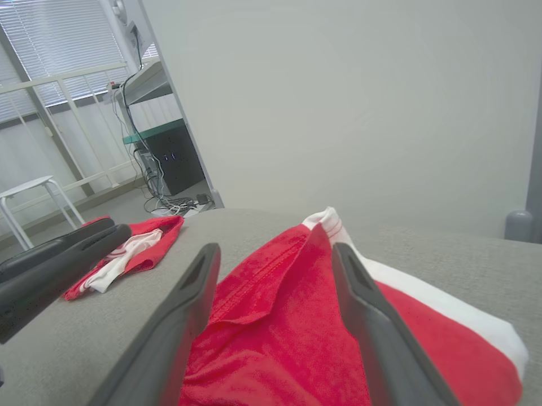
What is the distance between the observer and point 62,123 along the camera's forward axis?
2.479m

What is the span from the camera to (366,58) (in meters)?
0.552

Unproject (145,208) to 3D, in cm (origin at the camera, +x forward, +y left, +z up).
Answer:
(211.9, 95.7, -4.8)

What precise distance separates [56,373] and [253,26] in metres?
0.746

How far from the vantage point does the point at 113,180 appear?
280.8 cm

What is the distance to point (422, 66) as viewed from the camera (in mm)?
495

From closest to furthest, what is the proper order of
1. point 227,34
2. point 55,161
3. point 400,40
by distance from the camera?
point 400,40, point 227,34, point 55,161

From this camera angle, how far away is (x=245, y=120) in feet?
2.784

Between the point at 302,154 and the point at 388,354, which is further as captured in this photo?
the point at 302,154

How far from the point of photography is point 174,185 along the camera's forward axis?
2.238 metres

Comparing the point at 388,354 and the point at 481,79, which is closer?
the point at 388,354

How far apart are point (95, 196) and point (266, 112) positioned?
2.585 m

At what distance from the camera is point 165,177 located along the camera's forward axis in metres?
2.154

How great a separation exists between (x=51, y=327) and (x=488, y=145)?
69.9 cm

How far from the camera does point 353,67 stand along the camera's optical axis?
57.5 centimetres

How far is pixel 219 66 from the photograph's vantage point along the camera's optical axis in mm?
817

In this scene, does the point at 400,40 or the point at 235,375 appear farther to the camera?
the point at 400,40

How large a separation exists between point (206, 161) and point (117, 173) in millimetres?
2179

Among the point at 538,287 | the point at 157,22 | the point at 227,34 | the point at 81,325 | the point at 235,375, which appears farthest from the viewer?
the point at 157,22

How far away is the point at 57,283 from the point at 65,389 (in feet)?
0.471

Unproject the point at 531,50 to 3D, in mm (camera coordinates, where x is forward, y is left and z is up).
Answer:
(394, -368, 217)

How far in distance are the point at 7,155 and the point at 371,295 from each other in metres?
2.926

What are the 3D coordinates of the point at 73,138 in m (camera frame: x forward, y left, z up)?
(2.554, 1.803, 0.588)
